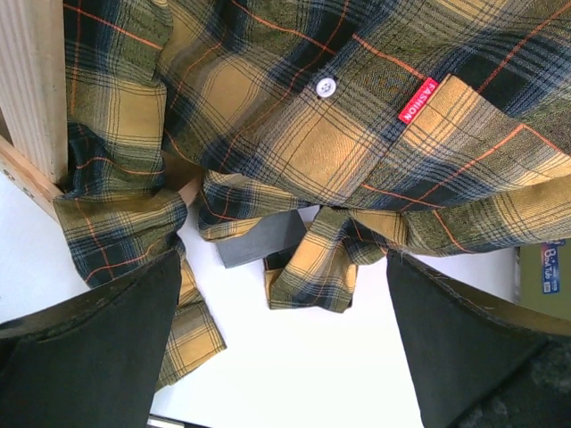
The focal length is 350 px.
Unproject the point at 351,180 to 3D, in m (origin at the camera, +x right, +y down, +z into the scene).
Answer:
(0.037, -0.020, 0.204)

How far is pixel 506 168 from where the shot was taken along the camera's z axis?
0.598 ft

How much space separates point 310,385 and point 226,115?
0.34 metres

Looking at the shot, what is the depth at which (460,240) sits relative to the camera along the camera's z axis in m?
0.25

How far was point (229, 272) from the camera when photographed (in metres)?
0.42

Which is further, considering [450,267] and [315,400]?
[450,267]

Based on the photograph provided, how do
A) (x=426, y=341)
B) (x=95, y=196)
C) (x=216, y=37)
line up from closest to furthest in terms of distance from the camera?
(x=426, y=341) < (x=216, y=37) < (x=95, y=196)

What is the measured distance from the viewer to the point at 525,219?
0.21 m

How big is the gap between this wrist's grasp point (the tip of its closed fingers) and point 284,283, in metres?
0.28

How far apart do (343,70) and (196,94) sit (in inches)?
4.83

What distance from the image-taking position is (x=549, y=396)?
6.0 cm

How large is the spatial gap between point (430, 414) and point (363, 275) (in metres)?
0.41

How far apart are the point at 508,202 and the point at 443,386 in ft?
0.53

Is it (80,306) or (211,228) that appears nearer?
(80,306)

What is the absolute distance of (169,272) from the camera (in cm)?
13.4

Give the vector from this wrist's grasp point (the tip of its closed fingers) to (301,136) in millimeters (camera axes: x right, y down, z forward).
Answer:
(10, -64, 52)

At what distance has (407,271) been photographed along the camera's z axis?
124mm

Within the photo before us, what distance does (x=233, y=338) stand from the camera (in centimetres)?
39.9

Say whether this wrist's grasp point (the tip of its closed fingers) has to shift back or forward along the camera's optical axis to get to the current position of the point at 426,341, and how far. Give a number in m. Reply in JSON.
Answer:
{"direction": "back", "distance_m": 0.042}

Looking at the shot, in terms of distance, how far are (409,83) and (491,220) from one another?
0.368 feet

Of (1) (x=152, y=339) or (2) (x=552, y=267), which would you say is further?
(2) (x=552, y=267)

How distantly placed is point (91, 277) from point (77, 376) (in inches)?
10.19

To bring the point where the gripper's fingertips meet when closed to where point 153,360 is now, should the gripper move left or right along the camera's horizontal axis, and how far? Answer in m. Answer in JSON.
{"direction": "left", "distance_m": 0.044}

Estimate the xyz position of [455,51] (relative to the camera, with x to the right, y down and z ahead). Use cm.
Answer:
(8.0, -7.8, 16.4)

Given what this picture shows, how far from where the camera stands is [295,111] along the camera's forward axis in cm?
20.0

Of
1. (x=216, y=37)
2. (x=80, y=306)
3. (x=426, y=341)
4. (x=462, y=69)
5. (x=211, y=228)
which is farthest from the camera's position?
(x=211, y=228)

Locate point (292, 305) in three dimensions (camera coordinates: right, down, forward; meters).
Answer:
(0.005, 0.115, 0.438)
